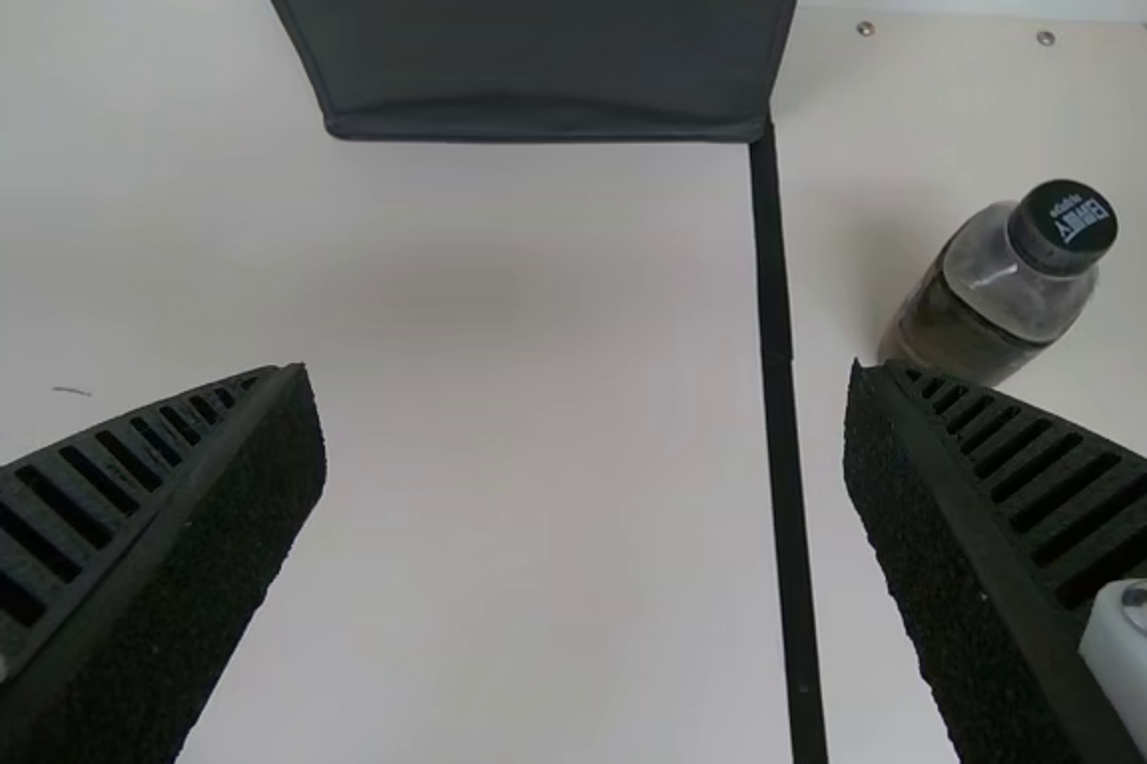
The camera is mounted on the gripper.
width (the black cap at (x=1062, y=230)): 4.1 cm
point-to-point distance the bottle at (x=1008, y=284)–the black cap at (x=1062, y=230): 3.3 cm
